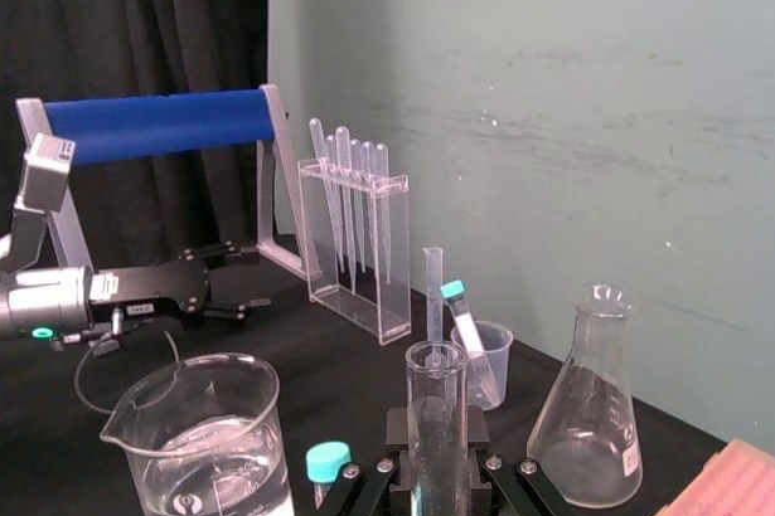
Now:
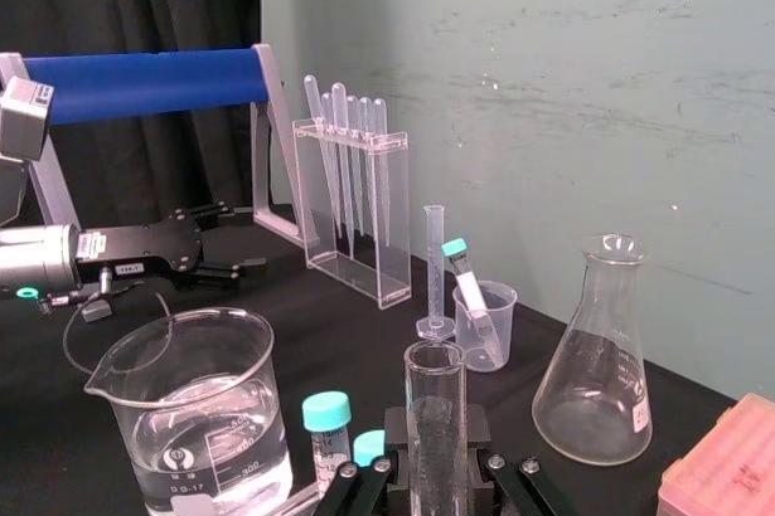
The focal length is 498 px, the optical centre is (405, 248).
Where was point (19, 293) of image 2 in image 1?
[35, 334]
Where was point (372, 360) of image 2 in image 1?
[372, 397]
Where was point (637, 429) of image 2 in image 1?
[627, 473]
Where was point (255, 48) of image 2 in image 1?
[262, 89]
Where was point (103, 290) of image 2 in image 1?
[115, 330]
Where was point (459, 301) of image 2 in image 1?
[457, 342]
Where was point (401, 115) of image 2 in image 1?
[403, 146]
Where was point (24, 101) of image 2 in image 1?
[49, 158]
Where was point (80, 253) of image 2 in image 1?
[93, 294]
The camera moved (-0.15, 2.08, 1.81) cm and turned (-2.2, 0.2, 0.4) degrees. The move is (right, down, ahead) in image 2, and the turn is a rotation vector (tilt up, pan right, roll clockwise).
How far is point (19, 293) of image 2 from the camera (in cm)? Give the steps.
Same point in image 1: (35, 334)
Lens distortion: small
Without the rotation = (35, 334) rotated by (2.2, -0.2, -0.4) degrees = (35, 317)
Parallax in y = 317 − 293 = 24 px
Pixels from centre = 317 − 248 = 69 px
Depth = (focal length × move down − pixels from centre × move ahead) ÷ parallax = (498 × 2.08 − 69 × 1.81) ÷ 24 = (1035.84 − 124.89) ÷ 24 = 910.95 ÷ 24 = 38.0 cm
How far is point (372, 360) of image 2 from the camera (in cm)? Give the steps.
Same point in image 1: (372, 397)
Lens distortion: small
Without the rotation = (372, 397) rotated by (2.2, -0.2, -0.4) degrees = (372, 377)
Parallax in y = 377 − 360 = 17 px
Pixels from centre = 377 − 248 = 129 px
Depth = (focal length × move down − pixels from centre × move ahead) ÷ parallax = (498 × 2.08 − 129 × 1.81) ÷ 17 = (1035.84 − 233.49) ÷ 17 = 802.35 ÷ 17 = 47.2 cm
